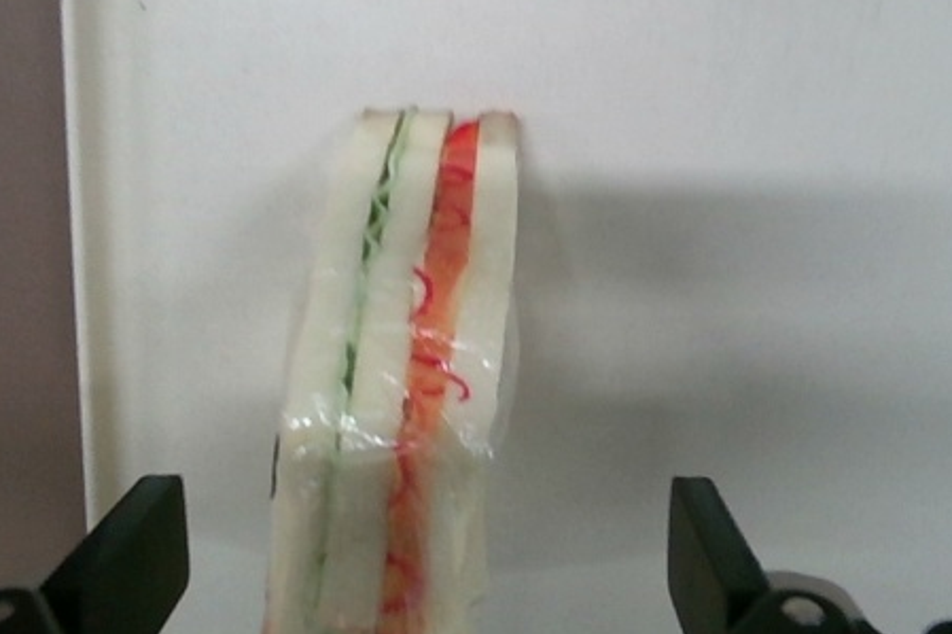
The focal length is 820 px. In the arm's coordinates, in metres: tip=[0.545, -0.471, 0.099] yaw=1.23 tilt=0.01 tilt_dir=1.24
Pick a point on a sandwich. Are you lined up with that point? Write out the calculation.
Sandwich: at (395, 386)
Spot straight below the gripper: (437, 466)
Offset right in the image ≈ -0.009 m
Offset up in the image ≈ 0.014 m
Image right, in the arm's axes = (cos(yaw), sin(yaw)) = (cos(1.23), sin(1.23)) = (0.334, 0.942)
Image up, in the arm's axes = (-sin(yaw), cos(yaw)) = (-0.942, 0.334)
Move = offset right · image right + offset up · image up = -0.009 · (0.334, 0.942) + 0.014 · (-0.942, 0.334) = (-0.016, -0.004) m
New position = tip + move = (0.545, -0.471) + (-0.016, -0.004) = (0.529, -0.475) m
Distance to move = √((-0.016)² + (-0.004)²) = 0.016 m
Lined up (within 0.02 m)? 0.016 < 0.02, so yes
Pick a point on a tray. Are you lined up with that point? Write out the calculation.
Tray: at (764, 236)
Spot straight below the gripper: (437, 466)
Offset right in the image ≈ 0.096 m
Offset up in the image ≈ 0.033 m
Image right, in the arm's axes = (cos(yaw), sin(yaw)) = (cos(1.23), sin(1.23)) = (0.334, 0.942)
Image up, in the arm's axes = (-sin(yaw), cos(yaw)) = (-0.942, 0.334)
Move = offset right · image right + offset up · image up = 0.096 · (0.334, 0.942) + 0.033 · (-0.942, 0.334) = (0.001, 0.101) m
New position = tip + move = (0.545, -0.471) + (0.001, 0.101) = (0.546, -0.370) m
Distance to move = √(0.001² + 0.101²) = 0.101 m
Lined up (within 0.02 m)? 0.101 ≥ 0.02, so no
